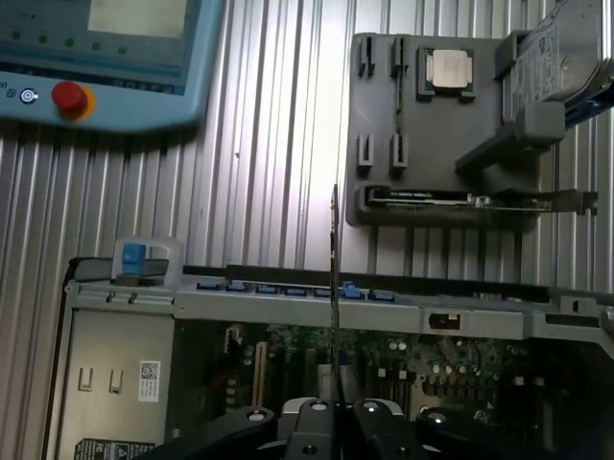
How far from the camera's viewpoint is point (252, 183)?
419 millimetres

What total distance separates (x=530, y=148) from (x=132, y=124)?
0.367m

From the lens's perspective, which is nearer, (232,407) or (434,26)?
(232,407)

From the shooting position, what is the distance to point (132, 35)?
1.308 feet

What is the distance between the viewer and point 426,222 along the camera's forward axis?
415mm

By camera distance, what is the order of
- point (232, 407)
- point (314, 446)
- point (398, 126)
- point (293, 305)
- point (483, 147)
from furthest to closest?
point (398, 126), point (232, 407), point (483, 147), point (293, 305), point (314, 446)

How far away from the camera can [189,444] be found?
87mm

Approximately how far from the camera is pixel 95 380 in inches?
9.42

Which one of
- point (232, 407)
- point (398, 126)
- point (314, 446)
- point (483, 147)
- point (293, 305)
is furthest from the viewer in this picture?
point (398, 126)

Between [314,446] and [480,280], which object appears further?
[480,280]

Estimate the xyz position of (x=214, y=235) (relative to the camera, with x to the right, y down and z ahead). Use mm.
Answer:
(-100, 1, 414)

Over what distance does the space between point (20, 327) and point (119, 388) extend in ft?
0.814

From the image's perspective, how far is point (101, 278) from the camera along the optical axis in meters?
0.262

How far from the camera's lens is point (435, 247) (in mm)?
417

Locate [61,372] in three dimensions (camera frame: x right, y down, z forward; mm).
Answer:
(-156, 88, 238)

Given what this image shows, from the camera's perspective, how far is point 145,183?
41.8cm

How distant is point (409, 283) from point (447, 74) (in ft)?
0.753

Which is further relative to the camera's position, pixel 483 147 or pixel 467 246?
pixel 467 246

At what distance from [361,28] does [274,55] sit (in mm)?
105

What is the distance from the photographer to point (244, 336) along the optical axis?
38.6cm

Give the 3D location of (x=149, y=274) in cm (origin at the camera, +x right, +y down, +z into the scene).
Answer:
(-10.9, 2.8, 26.2)

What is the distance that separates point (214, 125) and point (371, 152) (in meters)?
0.179

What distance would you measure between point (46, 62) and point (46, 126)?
0.070 m
